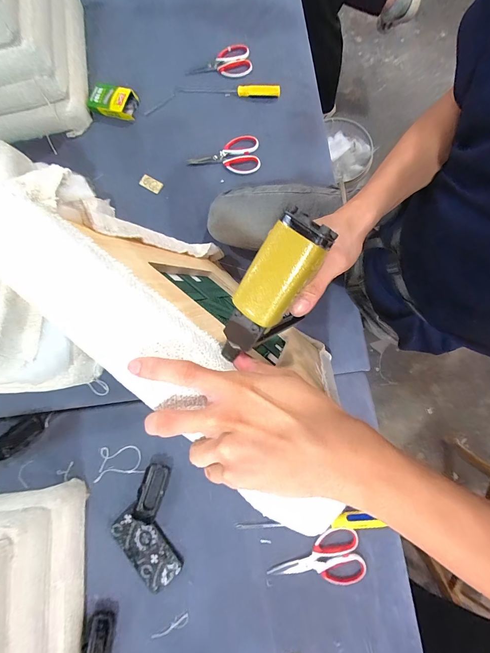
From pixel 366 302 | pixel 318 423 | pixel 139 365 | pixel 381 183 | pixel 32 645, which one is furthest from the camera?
pixel 32 645

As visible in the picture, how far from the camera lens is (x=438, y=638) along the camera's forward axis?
79.2 cm

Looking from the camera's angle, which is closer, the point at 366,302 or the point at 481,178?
the point at 481,178

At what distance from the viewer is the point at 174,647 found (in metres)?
0.710

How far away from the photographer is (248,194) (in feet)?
1.875

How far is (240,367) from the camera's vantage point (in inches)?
10.58

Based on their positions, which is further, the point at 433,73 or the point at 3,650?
the point at 433,73

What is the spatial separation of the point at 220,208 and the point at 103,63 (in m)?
0.884

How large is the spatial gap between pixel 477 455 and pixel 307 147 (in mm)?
1476

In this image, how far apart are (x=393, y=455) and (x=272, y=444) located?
83mm

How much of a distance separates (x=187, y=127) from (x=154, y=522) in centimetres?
98.3

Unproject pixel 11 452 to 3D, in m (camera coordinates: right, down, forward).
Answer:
(-0.520, 0.266, 0.780)

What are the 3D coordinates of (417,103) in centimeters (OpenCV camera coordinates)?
(96.1, -125.0, 134.7)

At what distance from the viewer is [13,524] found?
62.7cm

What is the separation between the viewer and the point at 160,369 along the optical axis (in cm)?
23.2

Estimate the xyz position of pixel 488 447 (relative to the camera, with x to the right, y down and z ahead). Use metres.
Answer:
(1.089, 0.518, 1.270)

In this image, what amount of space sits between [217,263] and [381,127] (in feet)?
4.668

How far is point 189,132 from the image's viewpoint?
78.3 cm

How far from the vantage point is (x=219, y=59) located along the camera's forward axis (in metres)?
0.733

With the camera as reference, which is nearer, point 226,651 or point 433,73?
point 226,651

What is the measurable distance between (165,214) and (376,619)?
1.014m

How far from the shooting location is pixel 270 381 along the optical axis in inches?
9.55

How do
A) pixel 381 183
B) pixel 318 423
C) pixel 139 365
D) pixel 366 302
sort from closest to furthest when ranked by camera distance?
pixel 318 423, pixel 139 365, pixel 381 183, pixel 366 302
